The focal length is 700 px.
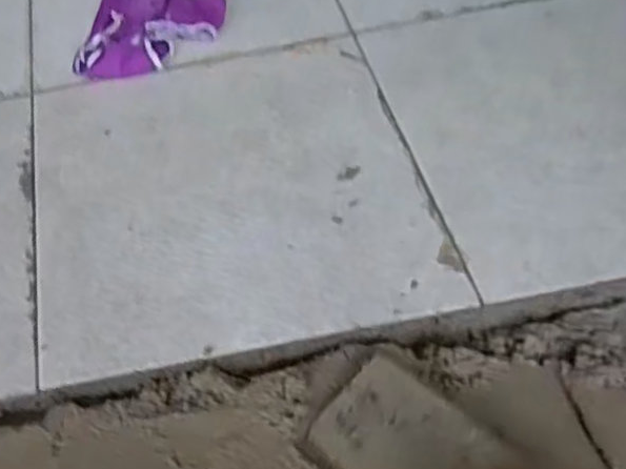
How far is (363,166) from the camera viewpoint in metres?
0.76

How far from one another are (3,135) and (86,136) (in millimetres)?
98

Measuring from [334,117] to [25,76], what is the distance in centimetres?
39.9

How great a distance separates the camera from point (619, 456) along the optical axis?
1.882 ft

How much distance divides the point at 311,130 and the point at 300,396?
31.7 centimetres

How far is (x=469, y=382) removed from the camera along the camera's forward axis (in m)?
0.61

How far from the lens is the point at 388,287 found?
666 millimetres

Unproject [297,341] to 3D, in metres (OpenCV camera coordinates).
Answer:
(-0.016, 0.095, 0.630)

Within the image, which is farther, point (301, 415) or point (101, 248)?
point (101, 248)

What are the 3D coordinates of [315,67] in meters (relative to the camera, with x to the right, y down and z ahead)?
(-0.001, -0.198, 0.847)

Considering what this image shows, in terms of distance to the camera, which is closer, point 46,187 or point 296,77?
point 46,187

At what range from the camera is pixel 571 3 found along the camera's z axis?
0.93 m

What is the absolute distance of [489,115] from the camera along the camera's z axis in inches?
31.38

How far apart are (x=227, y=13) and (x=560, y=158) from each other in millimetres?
438

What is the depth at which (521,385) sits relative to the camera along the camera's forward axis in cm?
60.9

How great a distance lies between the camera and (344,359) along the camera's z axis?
0.62 meters

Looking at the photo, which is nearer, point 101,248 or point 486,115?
point 101,248

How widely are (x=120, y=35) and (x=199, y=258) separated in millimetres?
351

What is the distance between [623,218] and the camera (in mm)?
722

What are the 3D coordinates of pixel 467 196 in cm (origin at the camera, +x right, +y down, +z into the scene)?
(14.9, -3.8, 73.6)

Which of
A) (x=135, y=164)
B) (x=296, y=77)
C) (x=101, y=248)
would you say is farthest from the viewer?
(x=296, y=77)

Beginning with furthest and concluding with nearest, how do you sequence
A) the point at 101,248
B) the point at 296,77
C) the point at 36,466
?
the point at 296,77
the point at 101,248
the point at 36,466

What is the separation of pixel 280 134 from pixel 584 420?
1.324ft
